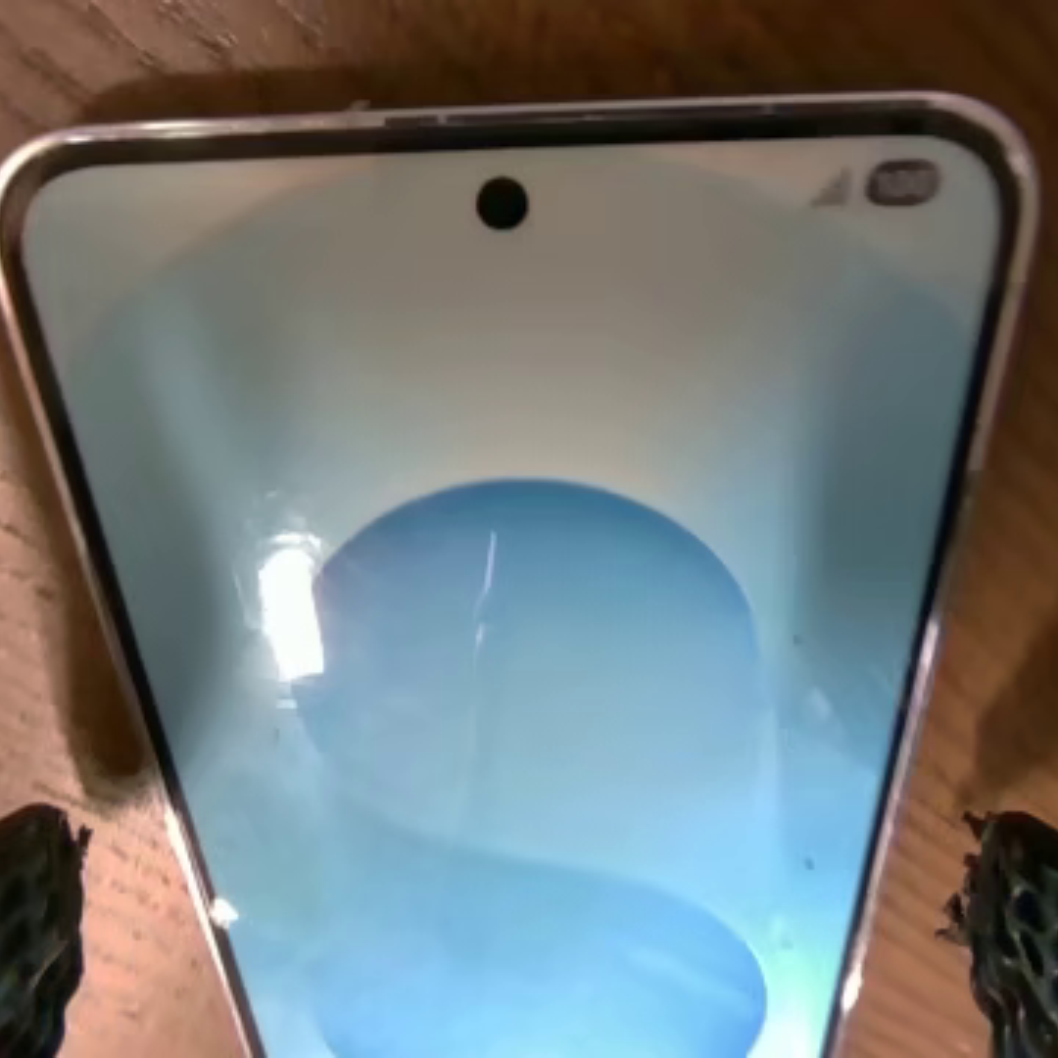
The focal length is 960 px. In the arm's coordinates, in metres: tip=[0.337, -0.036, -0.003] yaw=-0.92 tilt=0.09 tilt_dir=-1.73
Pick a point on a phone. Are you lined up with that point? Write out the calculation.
Phone: at (515, 380)
Going straight down, the gripper lands at: (508, 843)
Error right in the image ≈ 0.001 m
Error up in the image ≈ 0.049 m
Image right, in the arm's axes = (cos(yaw), sin(yaw)) = (cos(-0.92), sin(-0.92)) = (0.606, -0.796)
Image up, in the arm's axes = (-sin(yaw), cos(yaw)) = (0.796, 0.606)
Move = error right × image right + error up × image up = 0.001 × (0.606, -0.796) + 0.049 × (0.796, 0.606) = (0.040, 0.029) m
Goal = tip + move = (0.337, -0.036) + (0.040, 0.029) = (0.377, -0.007) m
Distance to move = √(0.040² + 0.029²) = 0.049 m
Lined up (within 0.02 m)? 0.049 ≥ 0.02, so no
